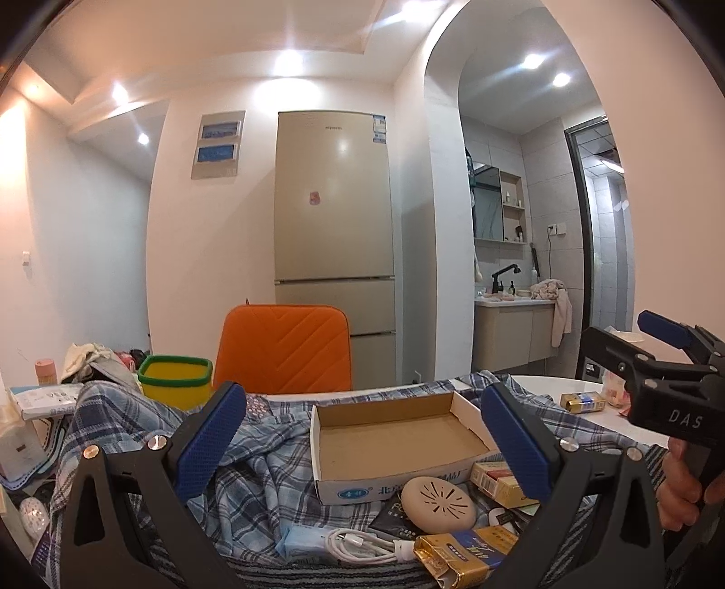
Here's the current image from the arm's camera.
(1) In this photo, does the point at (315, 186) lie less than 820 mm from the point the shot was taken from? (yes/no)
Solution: No.
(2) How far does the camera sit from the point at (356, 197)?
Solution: Approx. 1183 mm.
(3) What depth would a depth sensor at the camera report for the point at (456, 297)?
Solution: Approx. 1416 mm.
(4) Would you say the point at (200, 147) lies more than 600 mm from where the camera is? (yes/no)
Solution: Yes.
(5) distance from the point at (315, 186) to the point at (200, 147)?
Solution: Approx. 1053 mm.
